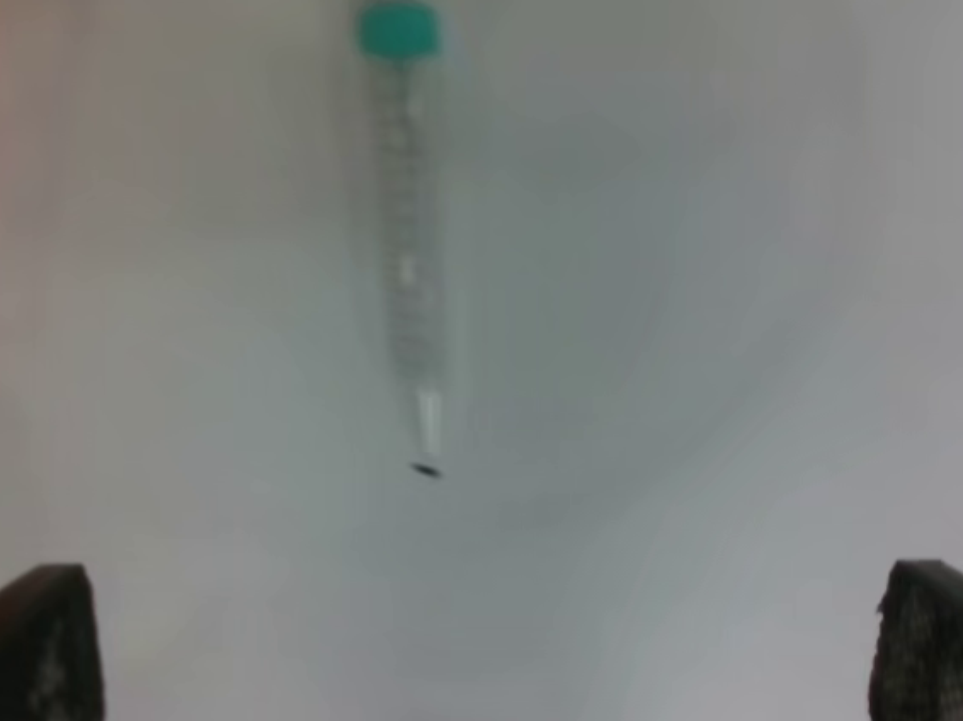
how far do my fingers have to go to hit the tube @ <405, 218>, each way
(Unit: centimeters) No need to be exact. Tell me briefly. Go 1 cm to the left, 1 cm up and 17 cm forward.
